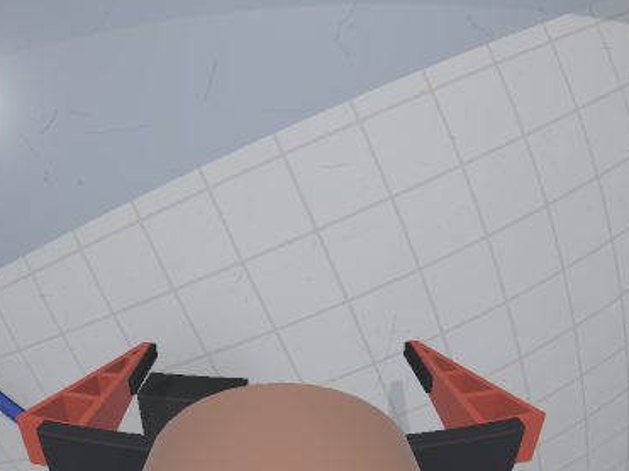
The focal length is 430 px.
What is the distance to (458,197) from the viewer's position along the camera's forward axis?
0.570ft

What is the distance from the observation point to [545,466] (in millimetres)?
207

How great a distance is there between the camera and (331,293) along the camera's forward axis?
0.591ft

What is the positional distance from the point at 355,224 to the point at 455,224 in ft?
0.143

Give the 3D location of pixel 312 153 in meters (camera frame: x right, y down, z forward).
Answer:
(-0.001, -0.033, 0.168)

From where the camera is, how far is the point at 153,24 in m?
0.156

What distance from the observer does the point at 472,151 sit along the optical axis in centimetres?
17.0

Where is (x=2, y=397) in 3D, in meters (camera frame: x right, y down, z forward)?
(-0.170, 0.095, 0.182)

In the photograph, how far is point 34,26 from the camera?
0.152 metres

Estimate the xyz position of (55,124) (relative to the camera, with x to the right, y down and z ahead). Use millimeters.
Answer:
(-116, -48, 162)

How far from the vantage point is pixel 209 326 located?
0.181 metres

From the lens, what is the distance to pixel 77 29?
0.154m

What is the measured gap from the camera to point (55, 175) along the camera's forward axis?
16.6 centimetres
